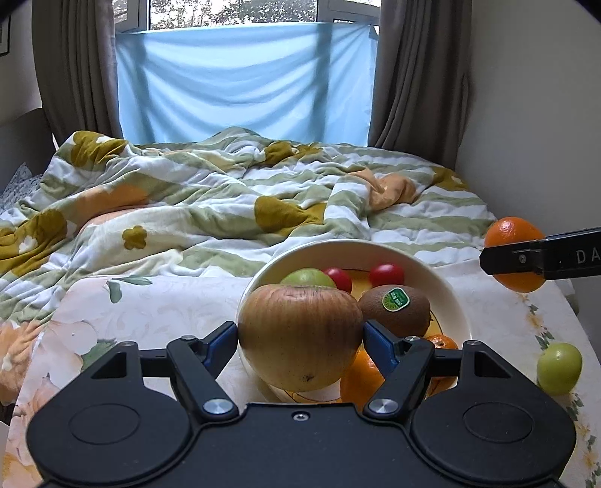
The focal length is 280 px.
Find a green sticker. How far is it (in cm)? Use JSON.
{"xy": [393, 306], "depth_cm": 20.5}
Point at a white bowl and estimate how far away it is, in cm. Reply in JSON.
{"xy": [453, 302], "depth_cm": 22.8}
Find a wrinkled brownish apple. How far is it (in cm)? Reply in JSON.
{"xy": [299, 336], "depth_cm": 12.0}
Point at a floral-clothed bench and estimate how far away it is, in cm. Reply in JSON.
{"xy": [158, 319], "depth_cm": 23.7}
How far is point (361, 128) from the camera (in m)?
1.34
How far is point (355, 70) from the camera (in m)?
1.12
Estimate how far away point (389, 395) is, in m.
0.07
